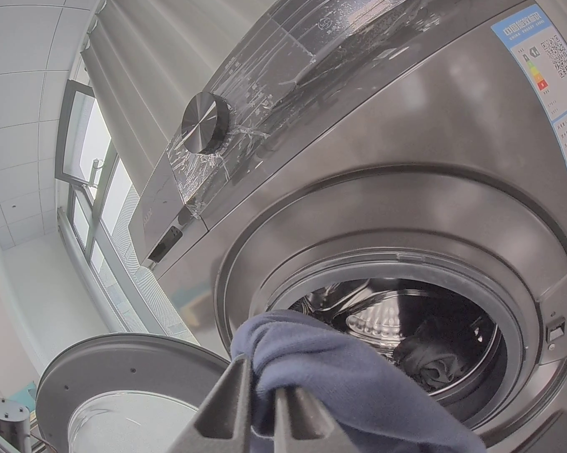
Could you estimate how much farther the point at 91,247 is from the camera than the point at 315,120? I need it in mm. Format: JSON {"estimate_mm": 2177}
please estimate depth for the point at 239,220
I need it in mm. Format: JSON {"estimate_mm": 214}
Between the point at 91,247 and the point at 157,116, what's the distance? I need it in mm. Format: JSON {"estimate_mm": 2664}
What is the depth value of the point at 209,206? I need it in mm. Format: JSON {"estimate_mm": 221}
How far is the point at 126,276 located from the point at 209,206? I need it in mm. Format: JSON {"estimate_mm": 2646}
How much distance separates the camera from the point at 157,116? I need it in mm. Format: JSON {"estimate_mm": 886}
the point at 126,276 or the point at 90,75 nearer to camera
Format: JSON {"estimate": "point at 90,75"}
